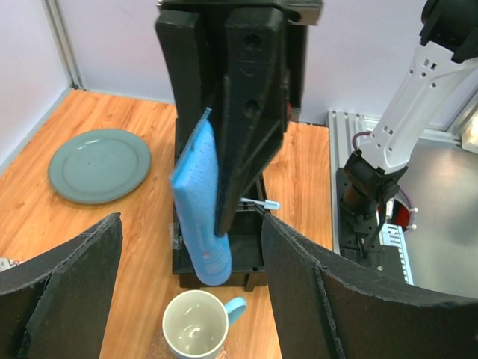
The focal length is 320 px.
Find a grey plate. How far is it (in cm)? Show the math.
Pixel: (101, 162)
Edges: (49, 166), (149, 166)
Size in pixels = 149 - 49 = 100 px
Real size ≈ 21.7 cm
Depth = focal length * real size / size in pixels = 320 * 21.7 / 100 = 69.4 cm
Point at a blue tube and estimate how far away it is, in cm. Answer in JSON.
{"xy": [196, 173], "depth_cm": 14.8}
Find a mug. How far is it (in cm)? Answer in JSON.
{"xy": [198, 318], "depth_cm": 46.2}
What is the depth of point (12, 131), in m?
0.754
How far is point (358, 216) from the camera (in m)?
0.616
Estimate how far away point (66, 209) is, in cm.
64.9
